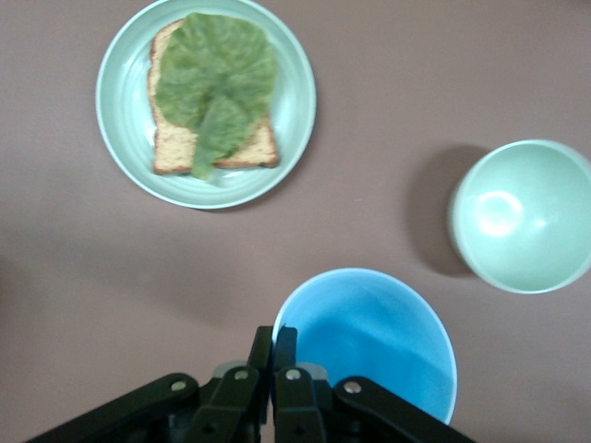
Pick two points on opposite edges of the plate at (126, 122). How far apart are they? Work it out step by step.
Physical size ≈ 19.9 cm
Edges: (96, 104), (315, 104)
Size in the image = 315 − 96 = 219 px
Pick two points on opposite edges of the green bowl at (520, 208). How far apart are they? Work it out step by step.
Physical size ≈ 13.4 cm
Edges: (519, 141), (519, 293)
Size in the image = 293 − 141 = 152 px
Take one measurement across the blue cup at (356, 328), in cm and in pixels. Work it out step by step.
Physical size ≈ 7.4 cm
Edges: (283, 305), (455, 361)
Size in the image = √((455 − 283)² + (361 − 305)²) = 181 px
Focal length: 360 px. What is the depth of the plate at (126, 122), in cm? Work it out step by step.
Depth = focal length × physical size ÷ size in the image = 360 × 19.9 ÷ 219 = 32.7 cm
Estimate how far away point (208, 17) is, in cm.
31.7
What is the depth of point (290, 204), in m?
0.358
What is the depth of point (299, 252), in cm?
35.9
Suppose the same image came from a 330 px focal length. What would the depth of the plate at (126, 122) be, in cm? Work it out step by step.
Depth = focal length × physical size ÷ size in the image = 330 × 19.9 ÷ 219 = 30.0 cm
